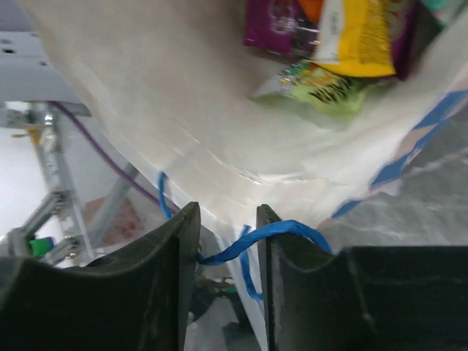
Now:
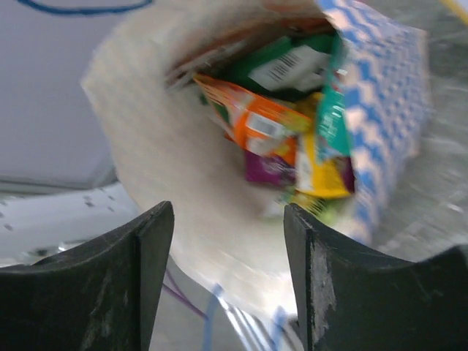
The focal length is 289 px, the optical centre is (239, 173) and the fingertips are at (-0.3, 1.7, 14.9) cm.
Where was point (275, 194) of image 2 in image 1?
[281, 66]
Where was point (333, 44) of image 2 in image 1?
out of view
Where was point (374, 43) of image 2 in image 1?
out of view
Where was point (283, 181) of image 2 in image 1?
[296, 51]
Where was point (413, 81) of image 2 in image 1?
out of view
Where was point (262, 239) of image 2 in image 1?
[248, 125]
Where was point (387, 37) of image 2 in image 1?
out of view
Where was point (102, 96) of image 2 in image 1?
out of view
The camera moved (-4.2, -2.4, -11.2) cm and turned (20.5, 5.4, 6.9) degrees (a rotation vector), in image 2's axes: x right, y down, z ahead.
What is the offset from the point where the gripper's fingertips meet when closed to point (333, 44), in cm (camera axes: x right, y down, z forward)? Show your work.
Match in image 1: out of view, so can't triangulate
Depth by eye ≈ 29.9 cm
Right of the camera ≈ 9.8 cm
Down from the camera ≈ -13.5 cm
From the fingertips = (right, down, depth) - fingertips = (9.8, -13.5, 29.9) - (-0.3, 1.7, 14.9) = (10.1, -15.2, 15.0) cm
Between the fingers? no
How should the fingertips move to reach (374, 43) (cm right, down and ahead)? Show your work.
Match in image 1: out of view, so can't triangulate
Depth by eye ≈ 22.3 cm
Right of the camera ≈ 10.5 cm
Down from the camera ≈ -10.2 cm
From the fingertips = (right, down, depth) - fingertips = (10.5, -10.2, 22.3) - (-0.3, 1.7, 14.9) = (10.8, -11.9, 7.4) cm
Between the fingers? no
